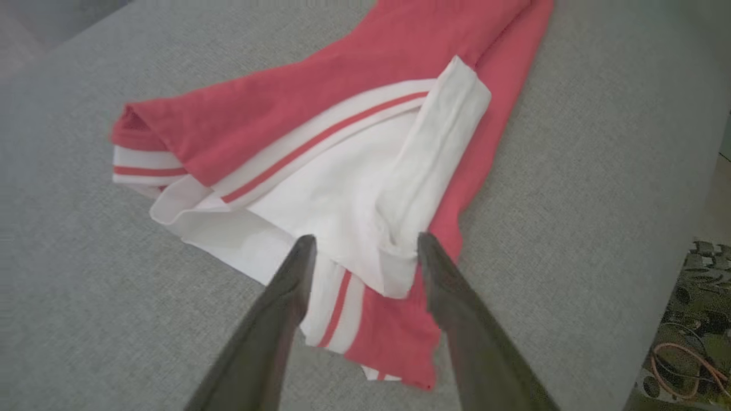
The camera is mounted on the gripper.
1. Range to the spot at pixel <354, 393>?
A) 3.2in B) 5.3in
B)
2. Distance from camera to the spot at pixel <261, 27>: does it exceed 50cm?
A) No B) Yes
A)
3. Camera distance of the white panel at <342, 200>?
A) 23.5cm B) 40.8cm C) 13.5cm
C)
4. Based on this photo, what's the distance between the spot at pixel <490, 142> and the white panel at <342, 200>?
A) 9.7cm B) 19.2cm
A)
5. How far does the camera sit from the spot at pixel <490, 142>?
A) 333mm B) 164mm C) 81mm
B)
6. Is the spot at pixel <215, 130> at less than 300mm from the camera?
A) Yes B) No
A)
